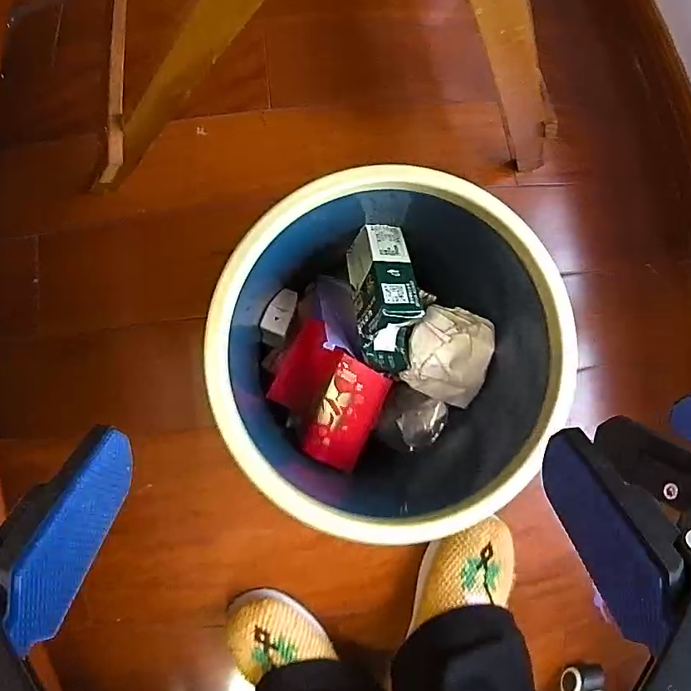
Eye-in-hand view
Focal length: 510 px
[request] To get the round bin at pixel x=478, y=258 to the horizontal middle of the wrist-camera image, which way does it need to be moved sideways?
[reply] left
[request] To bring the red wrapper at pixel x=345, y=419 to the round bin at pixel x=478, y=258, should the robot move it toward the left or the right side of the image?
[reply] right
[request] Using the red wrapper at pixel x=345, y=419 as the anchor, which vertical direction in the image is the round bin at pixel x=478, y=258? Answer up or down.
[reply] up
